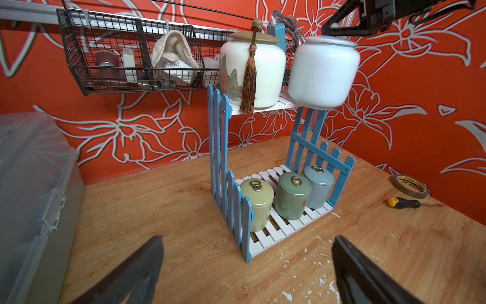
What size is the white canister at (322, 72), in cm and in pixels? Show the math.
Actual size: about 11.2 cm
Edges: (292, 64), (353, 80)
Size in the image = sqrt((353 - 292)^2 + (80 - 64)^2) = 63 px
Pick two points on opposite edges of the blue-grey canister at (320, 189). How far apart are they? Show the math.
Actual size: about 10.7 cm
Edges: (317, 165), (322, 206)
Size in the image = sqrt((322 - 317)^2 + (206 - 165)^2) = 41 px
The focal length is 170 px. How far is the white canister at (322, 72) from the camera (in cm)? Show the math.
Depth = focal length * actual size / size in the image = 170 * 11.2 / 63 = 30.2 cm
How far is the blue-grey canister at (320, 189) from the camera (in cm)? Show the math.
Depth = focal length * actual size / size in the image = 170 * 10.7 / 41 = 44.4 cm
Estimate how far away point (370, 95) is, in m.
0.751
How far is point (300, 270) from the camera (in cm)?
35.2
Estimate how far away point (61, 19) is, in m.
0.309
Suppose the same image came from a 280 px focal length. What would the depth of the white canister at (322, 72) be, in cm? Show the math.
Depth = focal length * actual size / size in the image = 280 * 11.2 / 63 = 49.8 cm
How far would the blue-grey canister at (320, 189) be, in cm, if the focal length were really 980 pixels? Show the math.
Depth = focal length * actual size / size in the image = 980 * 10.7 / 41 = 255.8 cm
